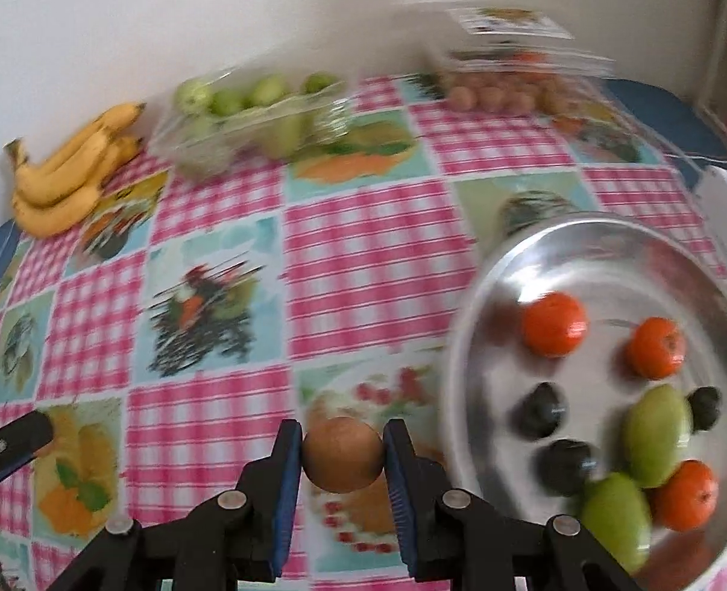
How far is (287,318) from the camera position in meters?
0.227

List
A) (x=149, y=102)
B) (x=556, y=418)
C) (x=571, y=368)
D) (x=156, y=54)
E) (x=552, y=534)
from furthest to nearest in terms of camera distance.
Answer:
(x=149, y=102) > (x=156, y=54) > (x=571, y=368) > (x=556, y=418) > (x=552, y=534)

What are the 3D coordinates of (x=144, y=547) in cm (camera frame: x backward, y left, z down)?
(-5.7, 4.9, 5.5)

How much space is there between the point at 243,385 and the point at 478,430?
0.448ft

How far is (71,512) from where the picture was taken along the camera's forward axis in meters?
0.170

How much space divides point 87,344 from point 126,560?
0.266 metres

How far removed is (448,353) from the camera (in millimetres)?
170

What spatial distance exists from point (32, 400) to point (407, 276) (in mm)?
336

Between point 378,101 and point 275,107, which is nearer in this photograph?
point 275,107

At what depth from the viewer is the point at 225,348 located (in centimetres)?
22.2

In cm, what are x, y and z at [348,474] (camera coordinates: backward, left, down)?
(-10.4, 0.4, 5.5)

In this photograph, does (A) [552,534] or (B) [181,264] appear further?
(B) [181,264]

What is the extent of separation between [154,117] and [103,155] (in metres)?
0.088

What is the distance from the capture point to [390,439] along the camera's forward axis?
106 mm

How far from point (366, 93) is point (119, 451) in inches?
15.82

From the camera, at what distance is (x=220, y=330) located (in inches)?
9.04

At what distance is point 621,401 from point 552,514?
0.078 metres

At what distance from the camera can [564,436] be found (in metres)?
0.169

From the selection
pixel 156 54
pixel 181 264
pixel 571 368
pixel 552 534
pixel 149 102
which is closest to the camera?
pixel 552 534

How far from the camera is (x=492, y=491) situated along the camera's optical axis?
15.0 centimetres

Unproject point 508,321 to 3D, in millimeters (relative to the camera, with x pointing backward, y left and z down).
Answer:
(-199, -83, 13)

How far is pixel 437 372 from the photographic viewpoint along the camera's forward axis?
0.198m

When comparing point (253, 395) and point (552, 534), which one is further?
point (253, 395)
